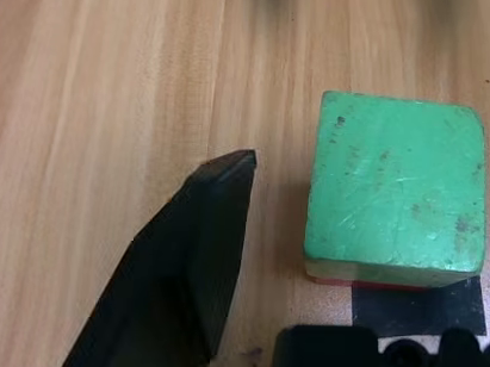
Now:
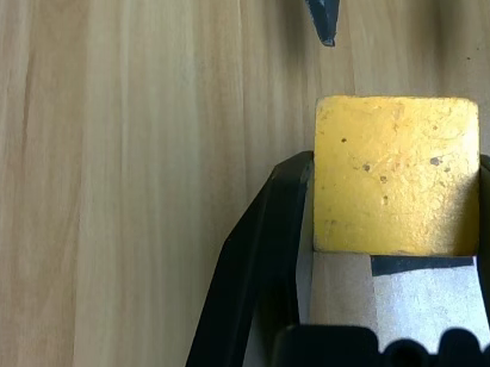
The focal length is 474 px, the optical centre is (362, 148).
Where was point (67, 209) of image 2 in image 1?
out of view
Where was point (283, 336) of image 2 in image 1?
on the gripper
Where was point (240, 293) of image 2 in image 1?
on the gripper
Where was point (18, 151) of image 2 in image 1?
out of view
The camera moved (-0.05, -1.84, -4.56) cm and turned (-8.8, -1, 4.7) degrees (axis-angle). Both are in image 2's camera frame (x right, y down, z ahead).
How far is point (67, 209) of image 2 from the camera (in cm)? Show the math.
Match in image 1: out of view, so can't triangulate
Estimated depth: about 21.3 cm
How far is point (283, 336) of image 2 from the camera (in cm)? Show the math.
Match in image 1: it moves with the camera, so can't triangulate
Estimated depth: about 6.4 cm
